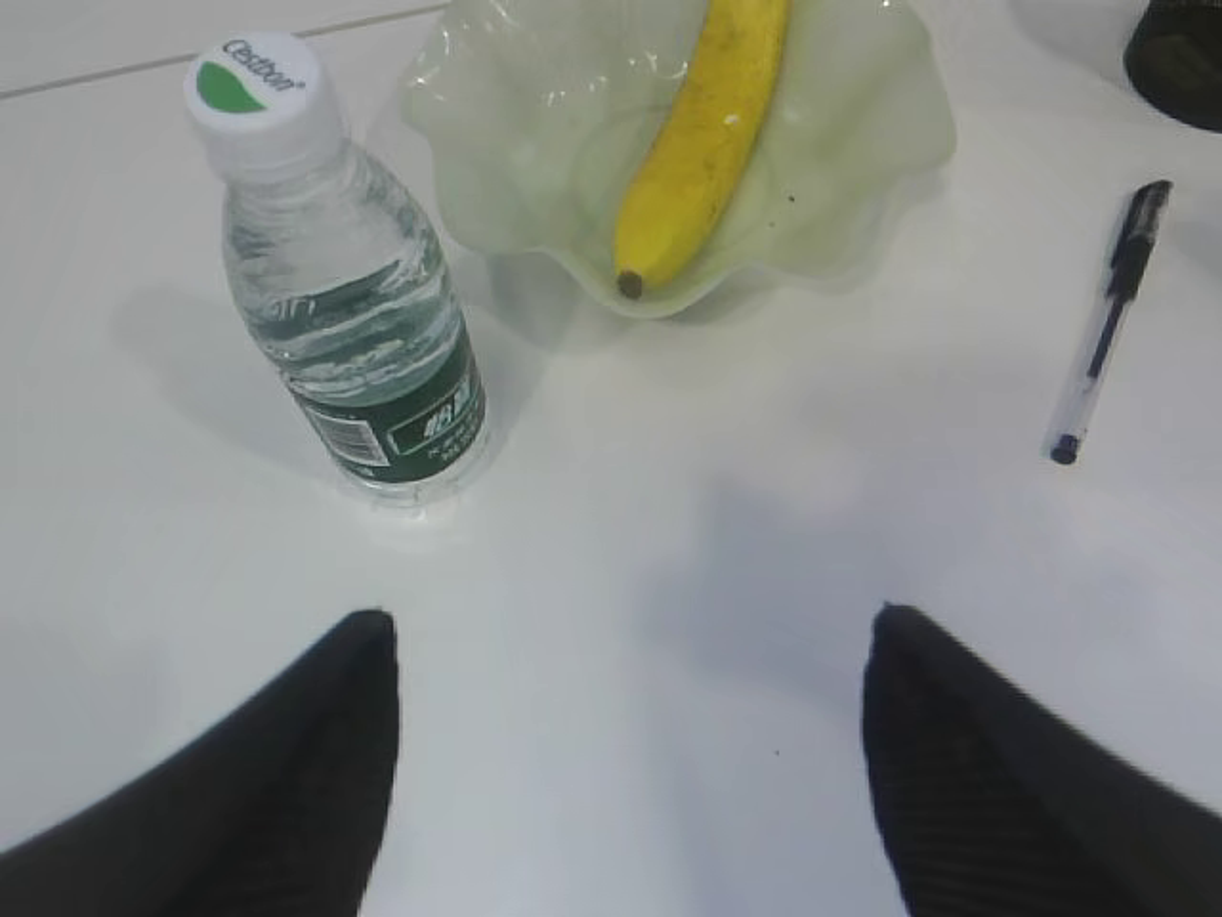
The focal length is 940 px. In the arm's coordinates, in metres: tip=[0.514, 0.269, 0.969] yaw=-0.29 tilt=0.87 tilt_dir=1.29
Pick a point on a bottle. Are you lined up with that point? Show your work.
Bottle: at (354, 306)
Going straight down, the gripper lands at: (622, 837)
Gap right in the picture: about -0.073 m
Gap up in the picture: about 0.117 m
Picture right, in the arm's axes = (cos(yaw), sin(yaw)) = (cos(-0.29), sin(-0.29)) = (0.958, -0.286)
Picture up, in the arm's axes = (-sin(yaw), cos(yaw)) = (0.286, 0.958)
Move = gap right * picture right + gap up * picture up = -0.073 * (0.958, -0.286) + 0.117 * (0.286, 0.958) = (-0.036, 0.133) m
Goal = tip + move = (0.514, 0.269) + (-0.036, 0.133) = (0.478, 0.402) m
Length of the move = sqrt((-0.036)^2 + 0.133^2) = 0.138 m
Lined up (within 0.02 m)? 0.138 >= 0.02, so no
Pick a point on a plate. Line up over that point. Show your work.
Plate: at (860, 136)
Going straight down, the gripper lands at: (622, 837)
Gap right in the picture: about 0.100 m
Gap up in the picture: about 0.274 m
Picture right, in the arm's axes = (cos(yaw), sin(yaw)) = (cos(-0.29), sin(-0.29)) = (0.958, -0.286)
Picture up, in the arm's axes = (-sin(yaw), cos(yaw)) = (0.286, 0.958)
Move = gap right * picture right + gap up * picture up = 0.100 * (0.958, -0.286) + 0.274 * (0.286, 0.958) = (0.174, 0.234) m
Goal = tip + move = (0.514, 0.269) + (0.174, 0.234) = (0.688, 0.503) m
Length of the move = sqrt(0.174^2 + 0.234^2) = 0.292 m
Lined up already (within 0.02 m)? 0.292 >= 0.02, so no
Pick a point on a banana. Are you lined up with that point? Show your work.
Banana: at (697, 144)
Going straight down, the gripper lands at: (622, 837)
Gap right in the picture: about 0.029 m
Gap up in the picture: about 0.258 m
Picture right, in the arm's axes = (cos(yaw), sin(yaw)) = (cos(-0.29), sin(-0.29)) = (0.958, -0.286)
Picture up, in the arm's axes = (-sin(yaw), cos(yaw)) = (0.286, 0.958)
Move = gap right * picture right + gap up * picture up = 0.029 * (0.958, -0.286) + 0.258 * (0.286, 0.958) = (0.102, 0.239) m
Goal = tip + move = (0.514, 0.269) + (0.102, 0.239) = (0.616, 0.508) m
Length of the move = sqrt(0.102^2 + 0.239^2) = 0.260 m
Lined up (within 0.02 m)? 0.260 >= 0.02, so no
